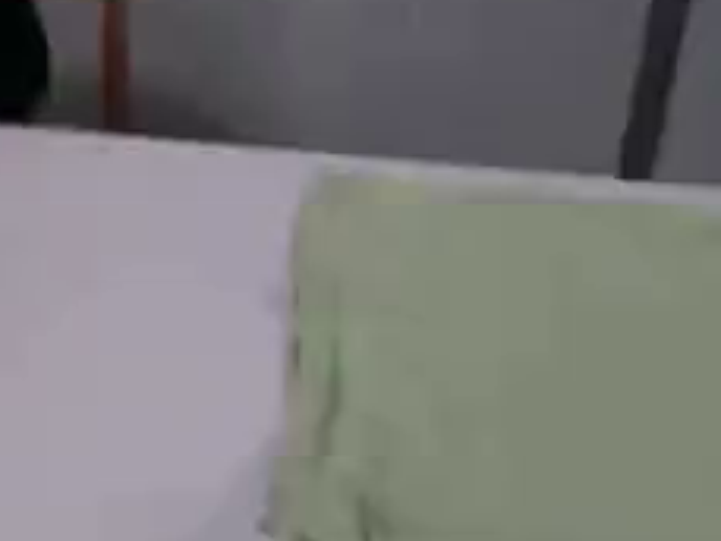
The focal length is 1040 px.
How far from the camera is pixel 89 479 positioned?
0.339 metres

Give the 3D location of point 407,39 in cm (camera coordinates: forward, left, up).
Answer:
(188.8, -8.0, 40.8)

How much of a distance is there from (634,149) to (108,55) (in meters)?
1.028

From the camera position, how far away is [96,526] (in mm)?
318

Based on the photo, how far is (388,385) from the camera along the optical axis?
0.401 metres

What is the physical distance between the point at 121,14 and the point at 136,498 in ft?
3.692

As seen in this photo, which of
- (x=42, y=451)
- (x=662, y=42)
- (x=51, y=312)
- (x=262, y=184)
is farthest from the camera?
(x=662, y=42)

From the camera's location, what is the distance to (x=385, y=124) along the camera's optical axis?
195.2 cm

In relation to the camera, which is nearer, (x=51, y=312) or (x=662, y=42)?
(x=51, y=312)

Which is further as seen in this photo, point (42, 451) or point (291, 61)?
point (291, 61)

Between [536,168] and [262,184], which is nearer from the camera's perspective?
[262,184]

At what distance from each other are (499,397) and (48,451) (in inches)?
6.66

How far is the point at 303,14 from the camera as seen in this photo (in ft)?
6.149

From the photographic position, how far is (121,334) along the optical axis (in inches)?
16.82

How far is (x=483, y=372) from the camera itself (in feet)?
1.362

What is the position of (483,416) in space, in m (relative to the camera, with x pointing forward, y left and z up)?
(0.387, -0.045, -0.055)

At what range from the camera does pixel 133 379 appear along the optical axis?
0.398 m

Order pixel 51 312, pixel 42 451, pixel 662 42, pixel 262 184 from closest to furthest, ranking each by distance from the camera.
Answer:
pixel 42 451
pixel 51 312
pixel 262 184
pixel 662 42

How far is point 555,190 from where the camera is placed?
2.030 feet

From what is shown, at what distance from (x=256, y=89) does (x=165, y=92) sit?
171 millimetres

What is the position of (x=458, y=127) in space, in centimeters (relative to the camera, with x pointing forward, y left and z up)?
(195.1, -17.5, 26.0)

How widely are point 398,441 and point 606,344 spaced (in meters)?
0.124

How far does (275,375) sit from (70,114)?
1.657 m
